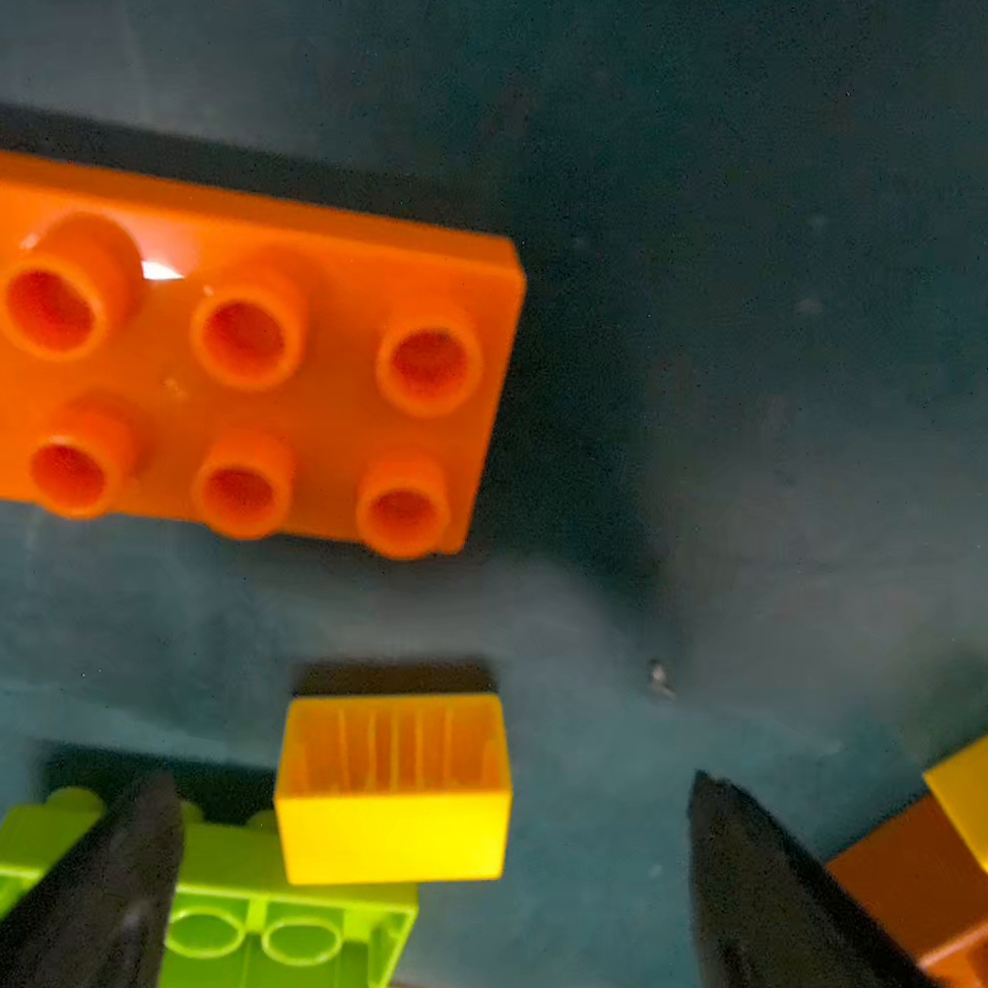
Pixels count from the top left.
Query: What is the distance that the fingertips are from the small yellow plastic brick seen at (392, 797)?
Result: Roughly 13 millimeters
